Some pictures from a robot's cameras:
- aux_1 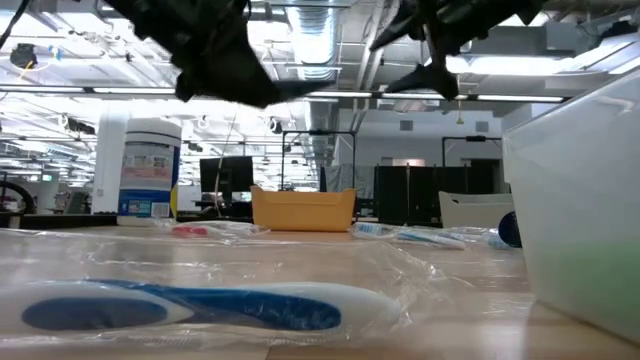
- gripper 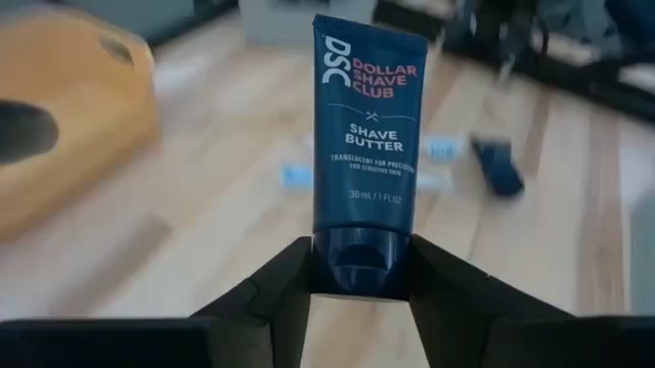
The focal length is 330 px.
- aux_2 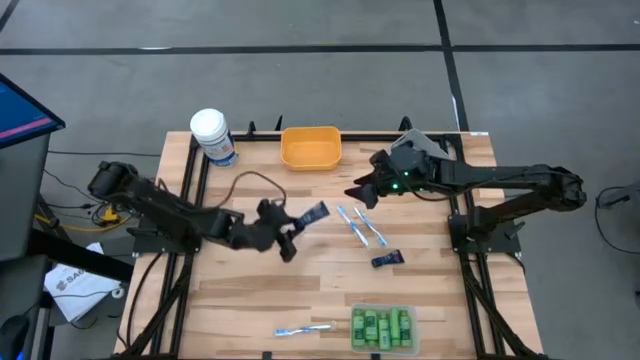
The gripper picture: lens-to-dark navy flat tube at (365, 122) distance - 9.6 cm
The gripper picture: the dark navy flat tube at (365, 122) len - 7.7 cm
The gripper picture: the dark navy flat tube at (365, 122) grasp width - 3.1 cm
